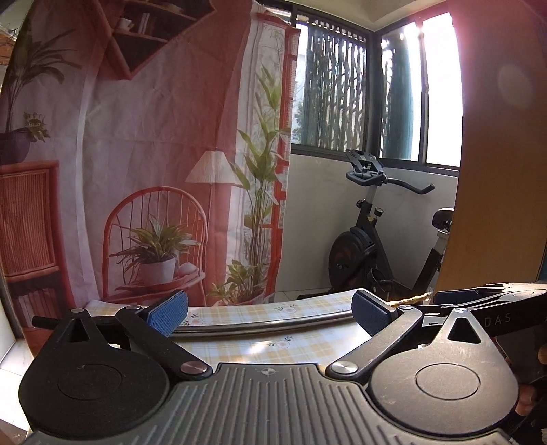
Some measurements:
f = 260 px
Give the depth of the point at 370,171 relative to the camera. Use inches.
about 54.5 in
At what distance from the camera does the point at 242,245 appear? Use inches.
about 44.5 in
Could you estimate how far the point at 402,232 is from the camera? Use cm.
about 146.3 cm
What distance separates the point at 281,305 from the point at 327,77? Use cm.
about 174.9 cm
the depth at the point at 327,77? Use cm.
about 169.3 cm
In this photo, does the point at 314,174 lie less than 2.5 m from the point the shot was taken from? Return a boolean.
true
